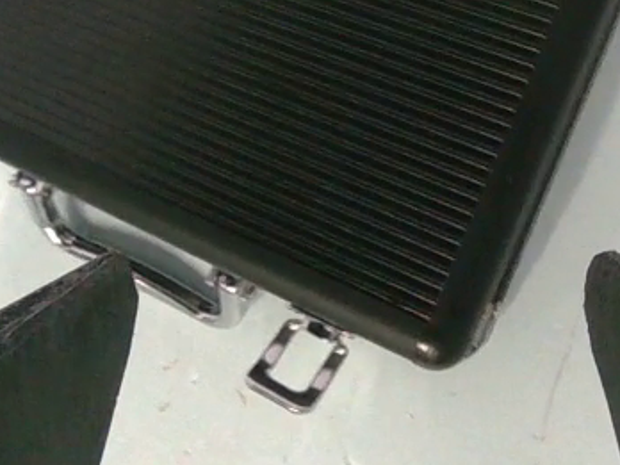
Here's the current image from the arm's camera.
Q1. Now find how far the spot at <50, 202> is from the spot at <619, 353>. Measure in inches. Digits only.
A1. 11

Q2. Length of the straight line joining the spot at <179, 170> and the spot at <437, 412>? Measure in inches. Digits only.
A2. 5

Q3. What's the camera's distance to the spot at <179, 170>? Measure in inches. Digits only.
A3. 11

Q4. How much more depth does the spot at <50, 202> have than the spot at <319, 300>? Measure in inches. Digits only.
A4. 4

